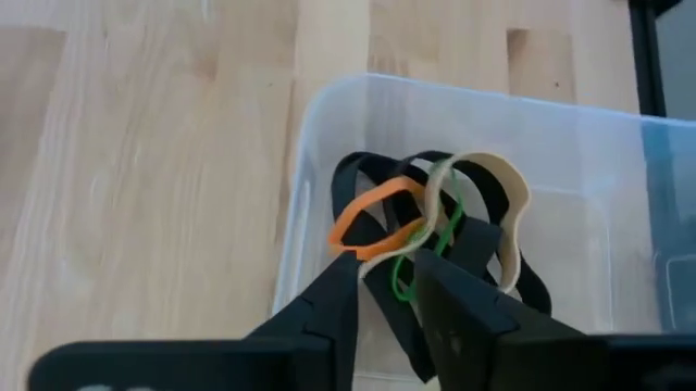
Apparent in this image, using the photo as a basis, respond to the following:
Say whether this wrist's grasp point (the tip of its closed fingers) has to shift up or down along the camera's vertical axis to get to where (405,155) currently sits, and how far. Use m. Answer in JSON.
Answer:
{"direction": "up", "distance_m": 0.046}

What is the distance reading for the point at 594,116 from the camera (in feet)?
0.770

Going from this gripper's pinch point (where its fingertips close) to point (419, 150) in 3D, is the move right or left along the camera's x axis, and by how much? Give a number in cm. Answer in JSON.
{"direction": "right", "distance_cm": 3.3}

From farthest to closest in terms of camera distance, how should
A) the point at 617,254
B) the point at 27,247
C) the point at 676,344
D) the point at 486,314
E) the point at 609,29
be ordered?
the point at 609,29
the point at 617,254
the point at 27,247
the point at 486,314
the point at 676,344

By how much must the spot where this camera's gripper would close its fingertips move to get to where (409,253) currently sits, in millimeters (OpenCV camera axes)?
(18, 7, 58)

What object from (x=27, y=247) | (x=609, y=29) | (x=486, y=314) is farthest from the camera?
(x=609, y=29)

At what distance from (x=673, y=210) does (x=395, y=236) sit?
0.637 feet

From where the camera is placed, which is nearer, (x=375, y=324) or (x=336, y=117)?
(x=375, y=324)

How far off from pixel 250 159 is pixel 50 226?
0.381 ft

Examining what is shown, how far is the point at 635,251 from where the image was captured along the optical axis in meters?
0.219

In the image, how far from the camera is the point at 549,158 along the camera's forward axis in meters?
0.227

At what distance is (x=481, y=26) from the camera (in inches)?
9.52

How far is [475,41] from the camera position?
0.784 ft

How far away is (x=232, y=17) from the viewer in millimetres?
229

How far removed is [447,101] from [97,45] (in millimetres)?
224

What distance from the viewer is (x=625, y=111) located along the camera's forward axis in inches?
9.33

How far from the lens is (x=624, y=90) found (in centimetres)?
24.0

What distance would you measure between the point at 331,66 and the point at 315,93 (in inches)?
0.85

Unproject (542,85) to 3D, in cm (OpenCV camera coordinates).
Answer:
(12.9, -7.7, 23.6)

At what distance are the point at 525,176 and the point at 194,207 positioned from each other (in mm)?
204

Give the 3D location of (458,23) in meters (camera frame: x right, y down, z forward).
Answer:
(0.074, -0.121, 0.241)

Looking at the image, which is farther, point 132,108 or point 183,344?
point 132,108

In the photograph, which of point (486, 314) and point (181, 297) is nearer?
point (486, 314)

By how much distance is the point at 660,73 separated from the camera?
0.245 meters

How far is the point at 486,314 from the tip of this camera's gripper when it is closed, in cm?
4.7

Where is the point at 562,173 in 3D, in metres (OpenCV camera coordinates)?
(0.137, -0.017, 0.226)

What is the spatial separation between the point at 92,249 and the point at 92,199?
0.029m
